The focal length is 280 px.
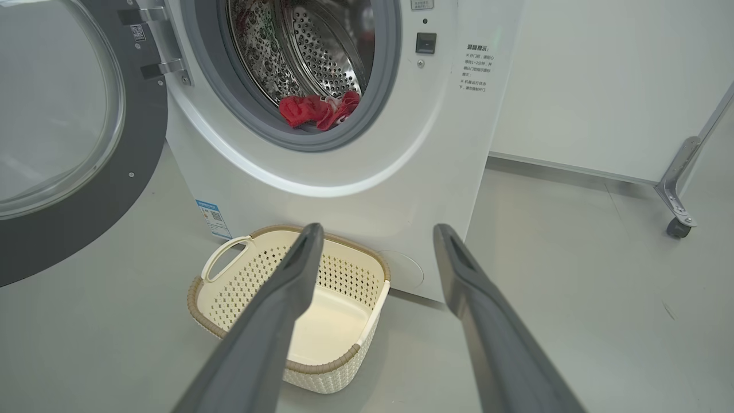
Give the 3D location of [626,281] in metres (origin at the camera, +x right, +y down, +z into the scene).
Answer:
(0.624, 0.130, 0.648)

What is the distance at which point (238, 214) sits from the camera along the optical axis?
2.031 ft

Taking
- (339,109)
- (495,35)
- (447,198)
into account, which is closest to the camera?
(495,35)

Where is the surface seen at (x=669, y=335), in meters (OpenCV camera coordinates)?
(0.618, 0.222, 0.536)

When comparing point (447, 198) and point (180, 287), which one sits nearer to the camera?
point (447, 198)

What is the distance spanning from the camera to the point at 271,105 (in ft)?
1.735

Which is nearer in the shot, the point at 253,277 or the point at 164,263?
the point at 253,277

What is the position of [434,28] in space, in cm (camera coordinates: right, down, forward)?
(7.8, -22.8, 31.7)

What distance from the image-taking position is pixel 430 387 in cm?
47.7

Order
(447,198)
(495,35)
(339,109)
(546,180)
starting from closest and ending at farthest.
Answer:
(495,35), (447,198), (339,109), (546,180)

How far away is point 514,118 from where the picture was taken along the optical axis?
0.898 m

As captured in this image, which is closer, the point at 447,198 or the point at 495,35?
the point at 495,35

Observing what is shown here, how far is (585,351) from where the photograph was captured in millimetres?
520

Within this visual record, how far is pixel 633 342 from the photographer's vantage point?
0.529m

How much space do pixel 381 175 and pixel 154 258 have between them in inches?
25.41

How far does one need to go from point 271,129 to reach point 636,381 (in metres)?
0.783

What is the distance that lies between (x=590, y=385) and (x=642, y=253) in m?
0.475

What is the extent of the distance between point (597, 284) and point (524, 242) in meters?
0.188

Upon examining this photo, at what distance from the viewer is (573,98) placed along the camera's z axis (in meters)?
0.807

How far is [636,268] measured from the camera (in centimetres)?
68.1

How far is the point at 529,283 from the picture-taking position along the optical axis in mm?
653

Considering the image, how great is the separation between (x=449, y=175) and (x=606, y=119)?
2.491 ft

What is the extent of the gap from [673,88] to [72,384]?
152.0 centimetres
